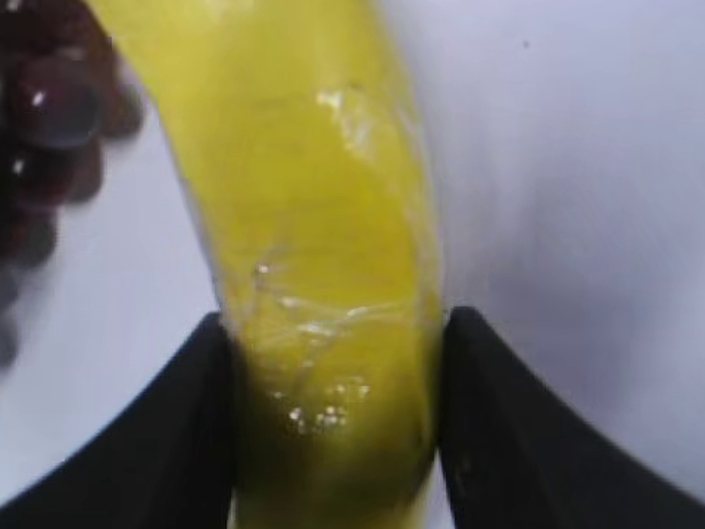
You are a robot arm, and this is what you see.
Operator: Which is farther out, point [233, 349] or point [87, 304]?
Robot: Point [87, 304].
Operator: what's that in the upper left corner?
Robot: looks like a bunch of dark red grapes
Operator: Say the depth of point [105, 411].
Robot: 6.0 in.
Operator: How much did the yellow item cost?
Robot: Can't tell its price from the photo.
Operator: Depth reading at the banana @ [305, 146]?
Robot: 3.6 in.
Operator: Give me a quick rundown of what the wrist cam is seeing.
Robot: A long yellow item, which looks like a banana with a shiny clear film or glossy surface, sits between two dark gripper fingers. A cluster of dark red, grape-like round things is at the upper left. The background is a plain pale surface, and the image is blurry.
Operator: Taking depth into account, what's the distance between point [252, 492] and point [105, 411]?
Robot: 2.2 in.
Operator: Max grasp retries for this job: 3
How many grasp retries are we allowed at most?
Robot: 3 retries
